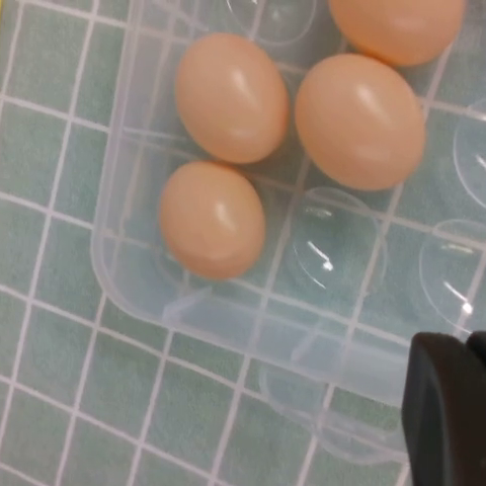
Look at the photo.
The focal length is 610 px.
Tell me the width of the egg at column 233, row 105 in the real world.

4 cm or so.

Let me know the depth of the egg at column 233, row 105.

The depth is 23 cm.

